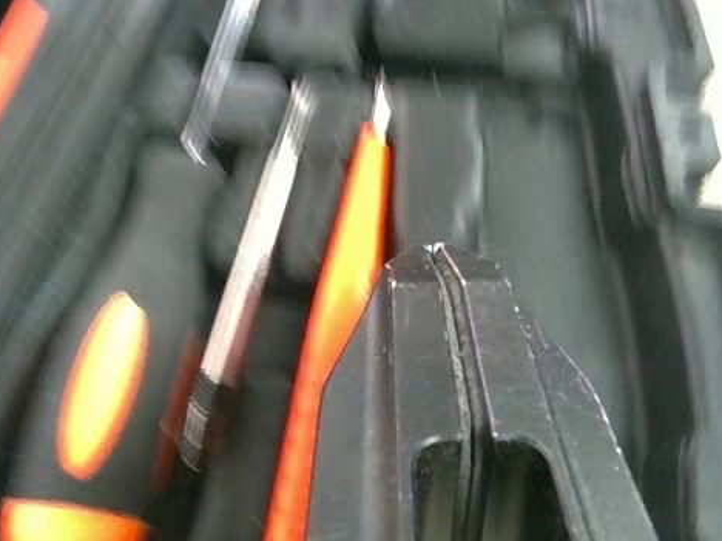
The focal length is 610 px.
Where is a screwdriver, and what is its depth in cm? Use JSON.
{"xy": [104, 421], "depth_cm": 10.1}
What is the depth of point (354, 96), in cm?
14.3
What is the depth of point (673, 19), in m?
0.161
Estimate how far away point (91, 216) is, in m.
0.125
